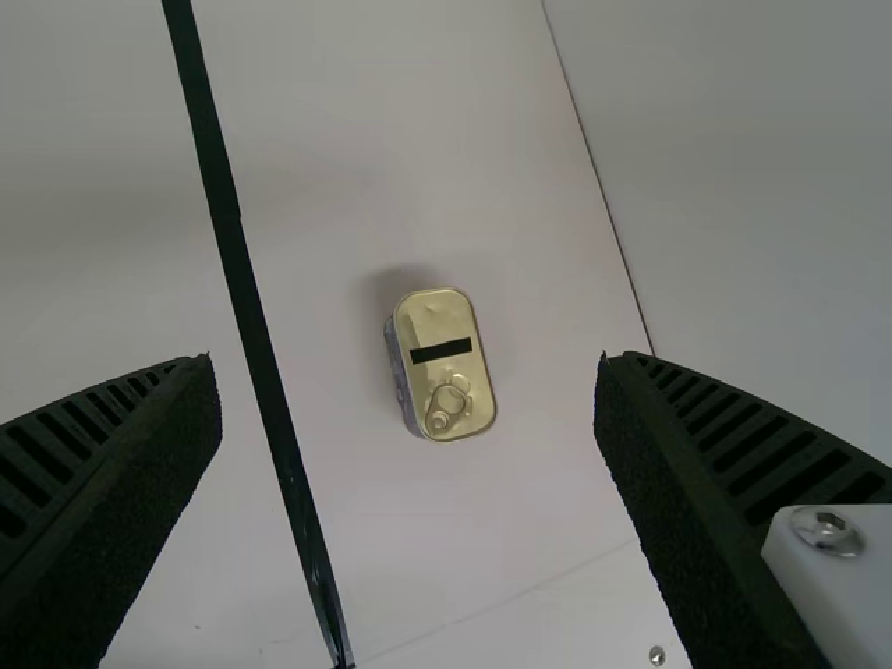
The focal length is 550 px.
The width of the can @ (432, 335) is 2.4in.
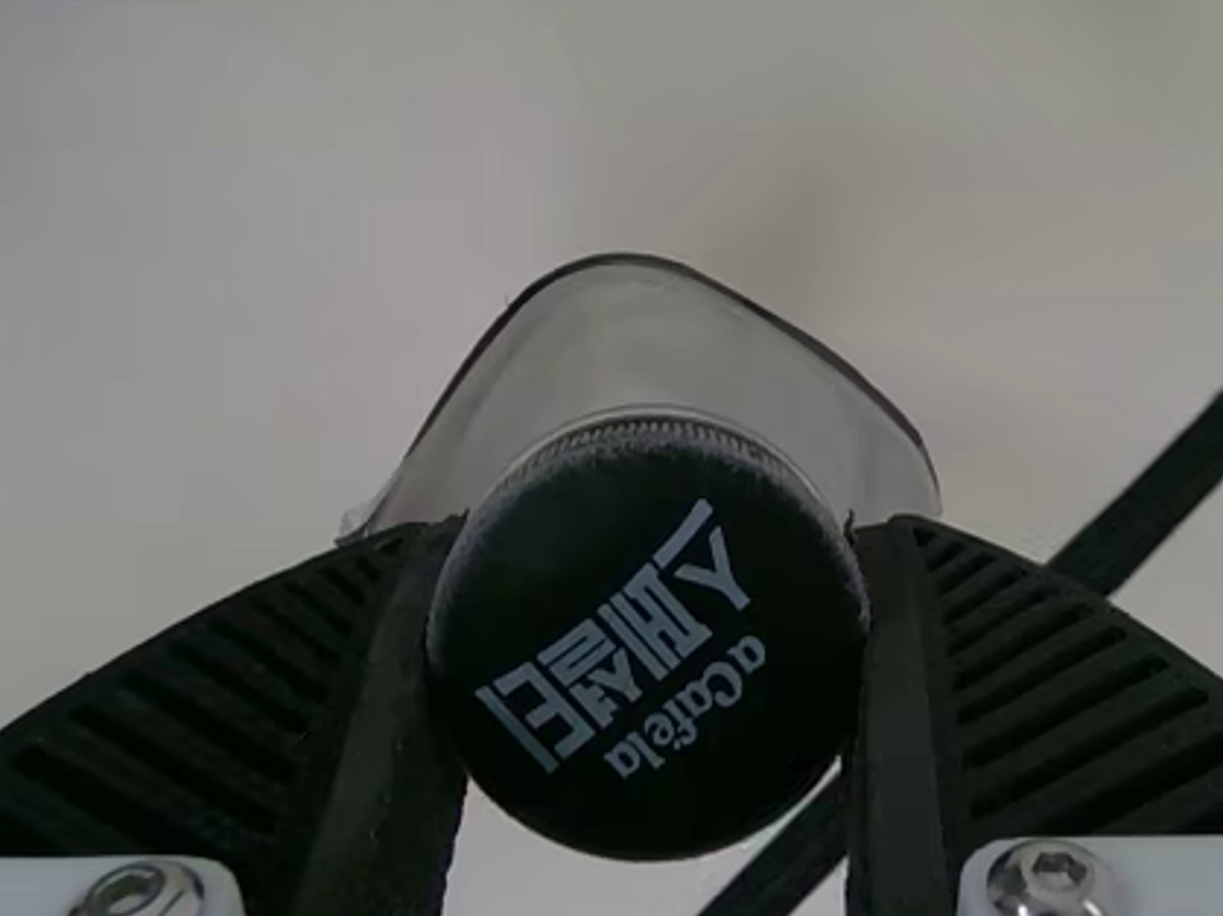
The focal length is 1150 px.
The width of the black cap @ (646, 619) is 1.5in.
